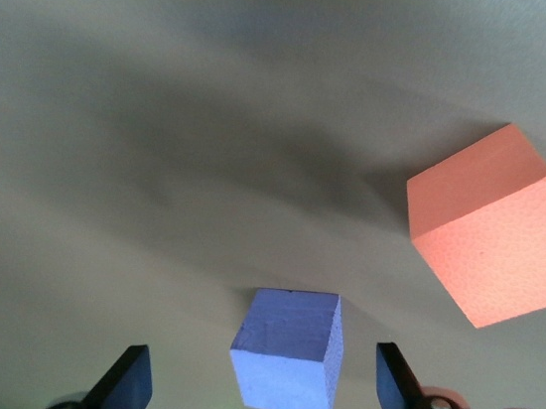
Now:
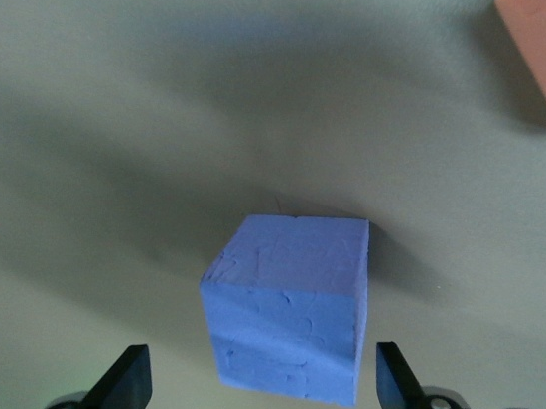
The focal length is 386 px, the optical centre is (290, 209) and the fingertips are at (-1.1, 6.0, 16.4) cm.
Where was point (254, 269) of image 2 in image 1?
[264, 339]
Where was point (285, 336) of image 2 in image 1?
[284, 381]
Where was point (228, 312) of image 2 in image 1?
[248, 367]
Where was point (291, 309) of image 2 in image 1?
[287, 368]
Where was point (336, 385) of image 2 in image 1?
[317, 408]
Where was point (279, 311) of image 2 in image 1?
[279, 368]
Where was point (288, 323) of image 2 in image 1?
[285, 374]
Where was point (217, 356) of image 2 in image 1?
[242, 391]
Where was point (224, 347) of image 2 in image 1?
[246, 385]
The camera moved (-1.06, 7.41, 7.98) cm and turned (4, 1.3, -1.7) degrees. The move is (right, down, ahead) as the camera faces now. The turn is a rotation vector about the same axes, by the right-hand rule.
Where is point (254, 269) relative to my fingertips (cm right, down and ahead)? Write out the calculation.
Match in image 1: (264, 339)
Lens distortion: small
Without the rotation = (264, 339) rotated by (-4, -1.3, 1.7) degrees = (250, 369)
Parallax in y = 369 - 269 = 100 px
Pixels from centre = 369 - 209 = 160 px
Depth = (focal length × move down - pixels from centre × move ahead) / parallax = (386 × 7.41 - 160 × 7.98) / 100 = (2860.26 - 1276.8) / 100 = 1583.46 / 100 = 15.8 cm
Right of the camera = (x - centre x) × depth / focal length = (254 - 290) × 15.8 / 386 = -1.5 cm
Down from the camera = (y - centre y) × depth / focal length = (269 - 209) × 15.8 / 386 = 2.5 cm
From the fingertips = (right, down, depth) - fingertips = (-1.5, 2.5, 15.8) - (-1.1, 6.0, 16.4) = (-0.4, -3.5, -0.6) cm
Would the fingertips close on that exact spot? no
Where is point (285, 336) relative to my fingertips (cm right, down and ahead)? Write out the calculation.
Match in image 1: (284, 381)
Lens distortion: small
Without the rotation = (284, 381) rotated by (-4, -1.3, 1.7) degrees = (269, 414)
Parallax in y = 414 - 336 = 78 px
Pixels from centre = 414 - 209 = 205 px
Depth = (focal length × move down - pixels from centre × move ahead) / parallax = (386 × 7.41 - 205 × 7.98) / 78 = (2860.26 - 1635.9) / 78 = 1224.36 / 78 = 15.7 cm
Right of the camera = (x - centre x) × depth / focal length = (285 - 290) × 15.7 / 386 = -0.2 cm
Down from the camera = (y - centre y) × depth / focal length = (336 - 209) × 15.7 / 386 = 5.2 cm
From the fingertips = (right, down, depth) - fingertips = (-0.2, 5.2, 15.7) - (-1.1, 6.0, 16.4) = (0.9, -0.8, -0.7) cm
Would the fingertips close on that exact spot? yes
